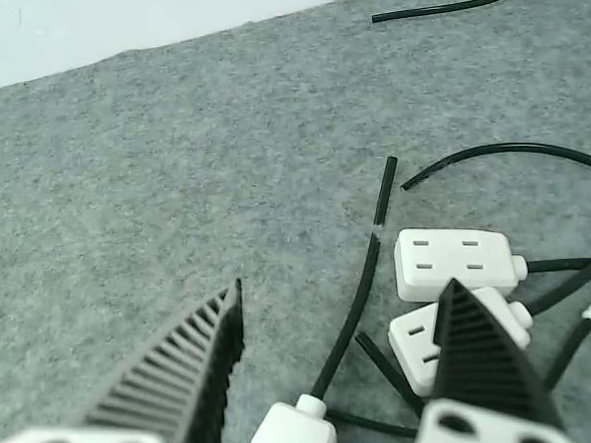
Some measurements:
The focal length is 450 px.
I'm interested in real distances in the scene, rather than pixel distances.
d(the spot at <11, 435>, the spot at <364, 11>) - 35.7 cm
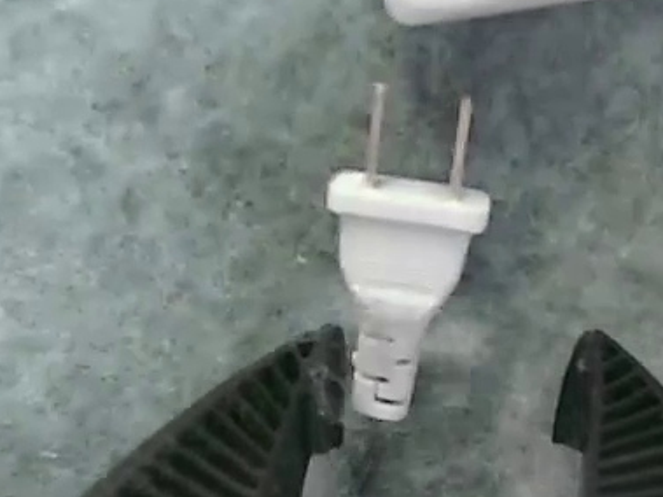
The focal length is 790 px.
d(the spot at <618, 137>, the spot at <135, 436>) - 9.3 cm
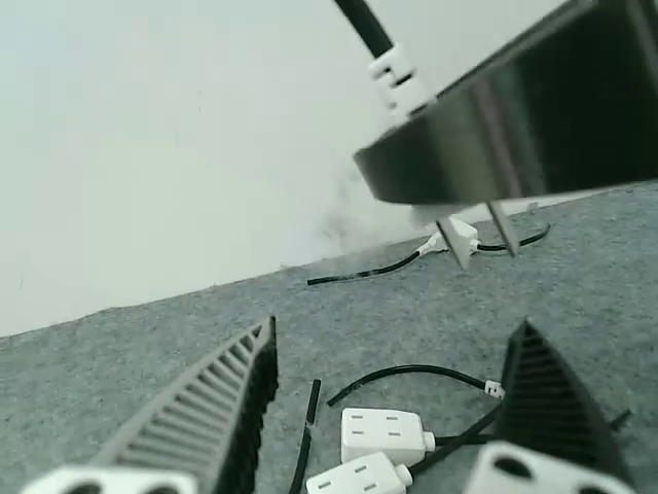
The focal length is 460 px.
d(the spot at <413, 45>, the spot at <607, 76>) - 42.1 cm
